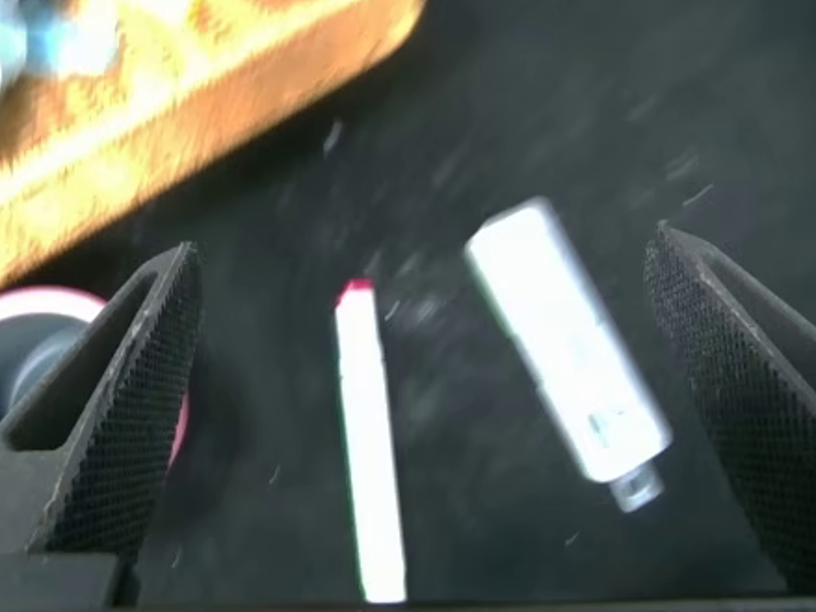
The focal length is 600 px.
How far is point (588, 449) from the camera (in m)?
0.27
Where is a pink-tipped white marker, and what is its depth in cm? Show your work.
Position in the image: (363, 376)
Endpoints: (347, 444), (391, 439)
Span in the image = √((391 − 347)² + (444 − 439)²) = 44 px
Physical span ≈ 1.9 cm
Distance from the camera = focal length × physical span ÷ span in the image = 600 × 1.9 ÷ 44 = 25.9 cm
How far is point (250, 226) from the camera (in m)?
0.28
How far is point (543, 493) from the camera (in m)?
0.27
